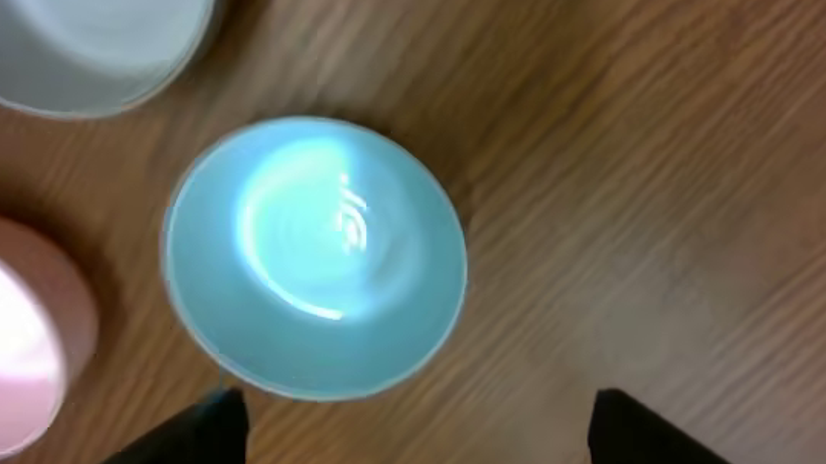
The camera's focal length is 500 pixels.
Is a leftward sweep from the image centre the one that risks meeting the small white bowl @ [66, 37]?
yes
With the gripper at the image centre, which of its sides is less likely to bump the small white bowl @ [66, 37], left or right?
right
